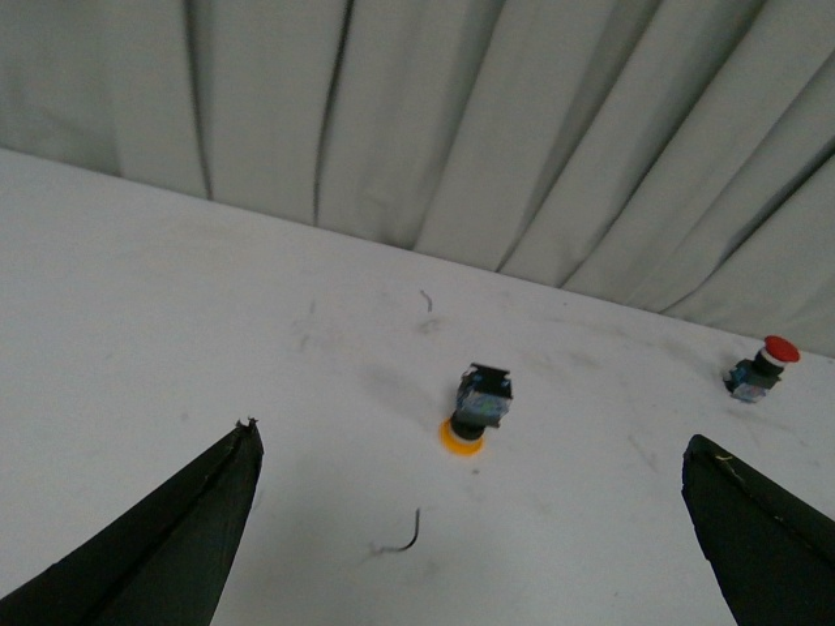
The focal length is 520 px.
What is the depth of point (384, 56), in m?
0.448
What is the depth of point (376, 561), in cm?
34.3
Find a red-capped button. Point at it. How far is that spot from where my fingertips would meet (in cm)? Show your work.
Where the fingertips would meet: at (463, 430), depth ≈ 10.2 cm
Red-capped button: at (780, 348), depth ≈ 54.9 cm
Ahead = object depth − fingertip depth = 54.9 − 10.2 = 44.7 cm
Right of the fingertips ≈ 37.8 cm
Down from the fingertips ≈ 0.9 cm
Straight-line distance = √(ahead² + right² + down²) = √(44.7² + 37.8² + 0.9²) = 58.5 cm
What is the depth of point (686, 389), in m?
0.574
